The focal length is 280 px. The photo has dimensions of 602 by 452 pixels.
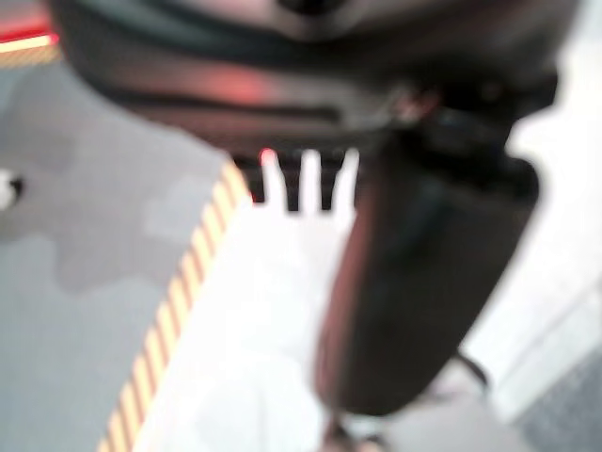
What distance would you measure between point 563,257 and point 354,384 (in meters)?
0.48

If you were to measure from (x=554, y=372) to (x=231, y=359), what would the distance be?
48.0 cm

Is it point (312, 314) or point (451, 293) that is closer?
point (451, 293)

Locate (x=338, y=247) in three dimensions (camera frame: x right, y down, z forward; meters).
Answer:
(0.041, 0.017, 0.495)

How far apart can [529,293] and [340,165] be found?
1.433 ft

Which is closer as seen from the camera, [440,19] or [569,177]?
[440,19]

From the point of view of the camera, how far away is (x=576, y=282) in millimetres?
399

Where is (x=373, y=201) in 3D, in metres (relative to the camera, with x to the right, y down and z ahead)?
(0.013, -0.008, 0.061)

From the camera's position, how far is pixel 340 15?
1.50 inches

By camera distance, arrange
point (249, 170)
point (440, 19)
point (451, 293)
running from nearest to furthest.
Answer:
point (440, 19) < point (451, 293) < point (249, 170)

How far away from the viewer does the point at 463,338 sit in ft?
0.23

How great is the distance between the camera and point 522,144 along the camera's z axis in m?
0.46

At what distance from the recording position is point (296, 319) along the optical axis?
483 millimetres

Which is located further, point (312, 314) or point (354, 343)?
point (312, 314)

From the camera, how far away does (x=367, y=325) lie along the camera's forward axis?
7.1 cm

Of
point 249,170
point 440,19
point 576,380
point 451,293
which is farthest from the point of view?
point 576,380

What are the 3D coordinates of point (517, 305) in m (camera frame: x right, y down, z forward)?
(0.292, 0.098, 0.410)

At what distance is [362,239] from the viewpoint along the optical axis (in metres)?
0.07

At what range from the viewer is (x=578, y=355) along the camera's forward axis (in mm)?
377

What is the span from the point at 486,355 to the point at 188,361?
1.597 ft

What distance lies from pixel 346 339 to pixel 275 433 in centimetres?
47.3

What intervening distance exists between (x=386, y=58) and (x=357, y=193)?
3.7 cm

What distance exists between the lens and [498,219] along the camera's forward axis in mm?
52
